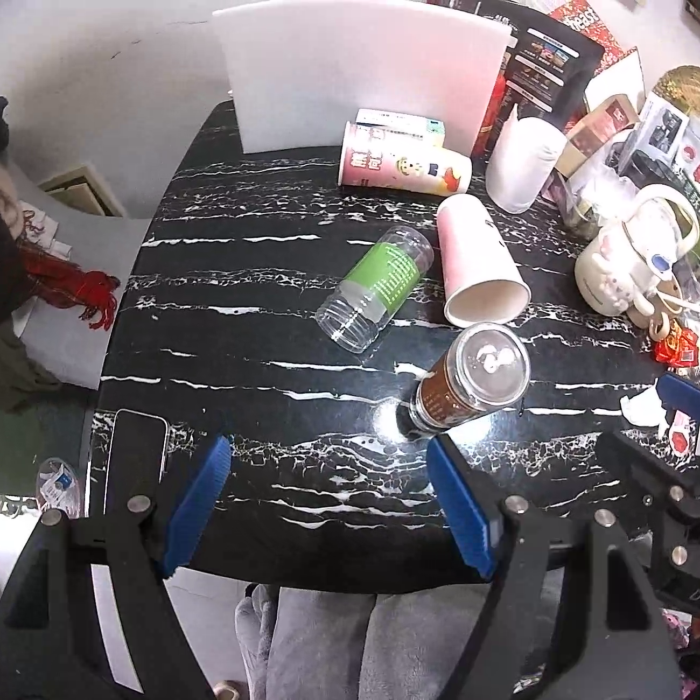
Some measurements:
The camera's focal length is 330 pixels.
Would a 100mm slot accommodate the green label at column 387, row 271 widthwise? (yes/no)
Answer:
Yes.
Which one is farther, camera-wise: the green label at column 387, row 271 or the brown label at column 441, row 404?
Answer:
The green label.
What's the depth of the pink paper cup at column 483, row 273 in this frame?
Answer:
~26.4cm.
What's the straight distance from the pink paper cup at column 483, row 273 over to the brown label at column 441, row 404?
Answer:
~12.3cm.
